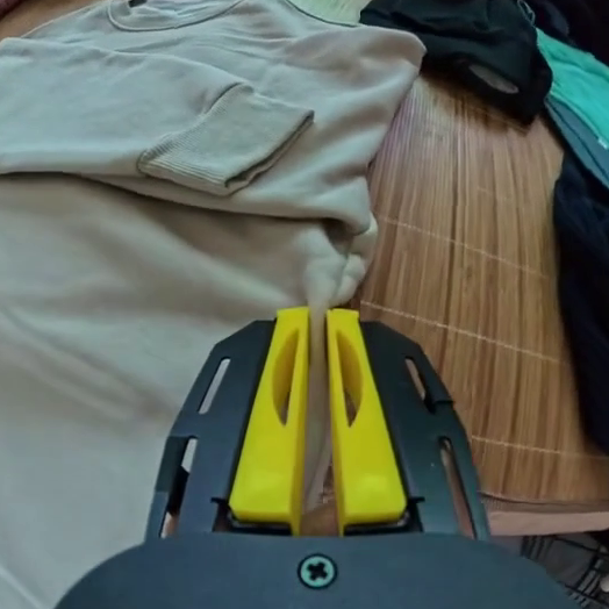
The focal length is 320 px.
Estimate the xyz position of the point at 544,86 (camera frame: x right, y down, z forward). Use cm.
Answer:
(31.0, -29.7, 30.0)

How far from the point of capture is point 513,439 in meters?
0.19

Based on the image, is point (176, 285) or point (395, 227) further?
point (395, 227)

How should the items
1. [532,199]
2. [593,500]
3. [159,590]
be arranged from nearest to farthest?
[159,590] < [593,500] < [532,199]

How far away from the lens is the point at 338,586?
40 mm

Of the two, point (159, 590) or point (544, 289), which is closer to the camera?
point (159, 590)

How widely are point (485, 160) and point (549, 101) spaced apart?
8.86 inches

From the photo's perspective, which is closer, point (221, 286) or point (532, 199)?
point (221, 286)

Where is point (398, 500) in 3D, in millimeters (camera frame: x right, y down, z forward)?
(19, 41, 59)

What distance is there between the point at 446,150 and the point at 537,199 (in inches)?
4.19

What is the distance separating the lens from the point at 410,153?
0.893ft

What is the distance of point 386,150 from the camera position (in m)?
0.27

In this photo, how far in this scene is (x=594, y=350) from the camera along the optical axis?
18.8 centimetres

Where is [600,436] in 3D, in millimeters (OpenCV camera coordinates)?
(230, 100, 172)

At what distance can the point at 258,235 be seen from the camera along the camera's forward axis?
203 millimetres

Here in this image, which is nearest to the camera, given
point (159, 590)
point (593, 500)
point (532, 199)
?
point (159, 590)

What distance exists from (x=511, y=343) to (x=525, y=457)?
0.09 m

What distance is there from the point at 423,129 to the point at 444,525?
1.097ft

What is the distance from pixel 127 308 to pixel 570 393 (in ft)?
1.09

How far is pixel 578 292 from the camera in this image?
8.20 inches

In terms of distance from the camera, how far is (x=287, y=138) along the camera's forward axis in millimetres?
214

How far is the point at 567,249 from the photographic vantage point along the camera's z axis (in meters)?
0.22

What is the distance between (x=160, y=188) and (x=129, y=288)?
7.1 centimetres
